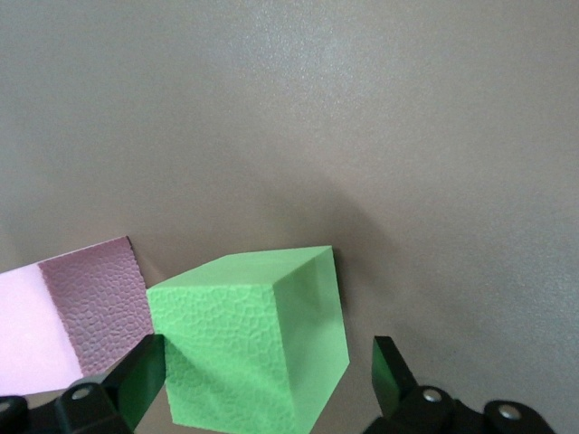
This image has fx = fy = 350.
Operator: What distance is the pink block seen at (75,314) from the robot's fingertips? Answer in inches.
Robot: 4 in
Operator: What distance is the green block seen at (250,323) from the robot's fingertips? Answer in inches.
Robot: 2 in
